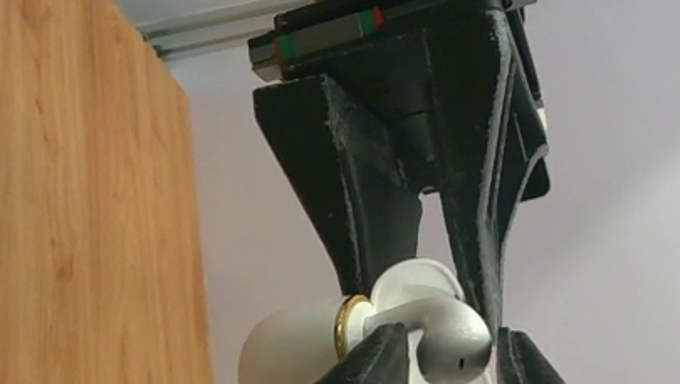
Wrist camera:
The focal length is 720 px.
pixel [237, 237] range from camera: 76.8 cm
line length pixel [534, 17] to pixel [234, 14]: 33.1 cm
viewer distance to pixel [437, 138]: 17.7 cm
